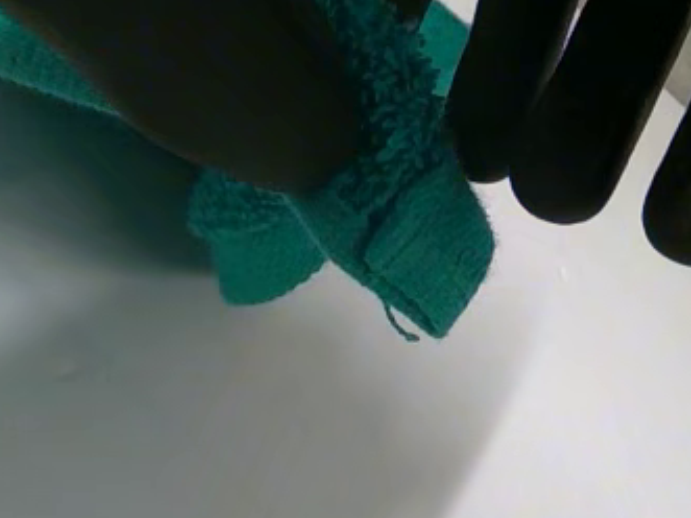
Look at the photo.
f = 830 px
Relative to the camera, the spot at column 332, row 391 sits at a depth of 21 cm.
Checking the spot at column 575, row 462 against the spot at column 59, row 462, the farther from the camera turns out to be the spot at column 575, row 462.
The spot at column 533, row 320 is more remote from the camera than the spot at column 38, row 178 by 8 cm.
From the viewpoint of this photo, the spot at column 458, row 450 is 22 cm away.
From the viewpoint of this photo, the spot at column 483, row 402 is 24 cm away.
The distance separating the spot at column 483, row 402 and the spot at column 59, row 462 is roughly 12 cm.
